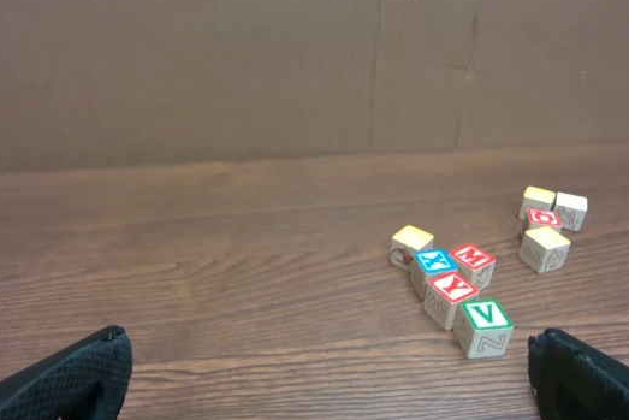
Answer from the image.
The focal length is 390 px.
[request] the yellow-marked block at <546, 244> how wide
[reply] 4cm.
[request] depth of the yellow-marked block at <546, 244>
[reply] 36cm.
